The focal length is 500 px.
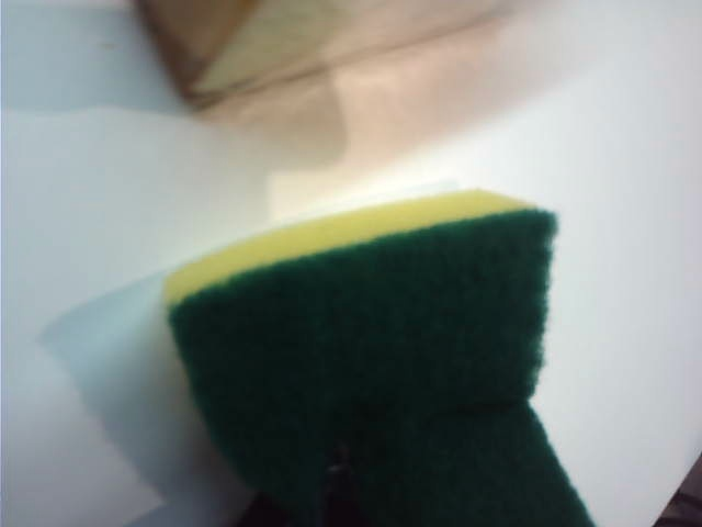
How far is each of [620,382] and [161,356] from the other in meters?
0.139

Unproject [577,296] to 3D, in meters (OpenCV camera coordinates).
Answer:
(0.065, 0.010, 0.150)

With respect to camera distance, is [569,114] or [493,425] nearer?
[493,425]

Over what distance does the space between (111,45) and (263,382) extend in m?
0.065

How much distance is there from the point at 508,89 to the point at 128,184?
3.93 inches

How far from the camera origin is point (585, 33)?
152mm

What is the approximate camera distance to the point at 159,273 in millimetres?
93

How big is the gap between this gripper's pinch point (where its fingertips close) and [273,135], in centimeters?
6.6

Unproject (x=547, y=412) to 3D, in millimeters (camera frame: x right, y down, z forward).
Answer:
(54, 42, 144)

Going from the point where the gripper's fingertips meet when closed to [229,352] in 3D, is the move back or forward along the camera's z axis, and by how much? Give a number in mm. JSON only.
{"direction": "back", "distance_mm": 18}

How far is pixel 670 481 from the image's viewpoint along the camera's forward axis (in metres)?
0.175

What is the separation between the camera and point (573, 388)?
0.149 m

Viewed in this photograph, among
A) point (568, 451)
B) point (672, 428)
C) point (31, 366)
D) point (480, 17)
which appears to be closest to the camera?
point (31, 366)

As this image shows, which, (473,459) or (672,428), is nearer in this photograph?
(473,459)

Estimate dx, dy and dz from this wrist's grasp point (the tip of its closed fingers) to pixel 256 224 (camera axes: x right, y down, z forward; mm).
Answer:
(-12, -46, 7)

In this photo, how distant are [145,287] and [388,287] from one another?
45 mm

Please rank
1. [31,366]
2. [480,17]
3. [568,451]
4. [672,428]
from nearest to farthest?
[31,366]
[480,17]
[568,451]
[672,428]

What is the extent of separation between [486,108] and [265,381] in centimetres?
9.4

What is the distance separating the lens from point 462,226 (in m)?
0.085

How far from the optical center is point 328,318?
77mm

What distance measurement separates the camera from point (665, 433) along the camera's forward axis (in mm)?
173

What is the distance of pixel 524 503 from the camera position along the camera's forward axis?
0.090 m

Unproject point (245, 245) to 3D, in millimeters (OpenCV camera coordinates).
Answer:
(-23, -4, 99)

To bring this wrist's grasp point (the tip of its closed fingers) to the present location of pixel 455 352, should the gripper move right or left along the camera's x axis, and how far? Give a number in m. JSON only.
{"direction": "right", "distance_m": 0.026}

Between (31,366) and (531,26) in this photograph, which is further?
(531,26)

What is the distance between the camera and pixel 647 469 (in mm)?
168
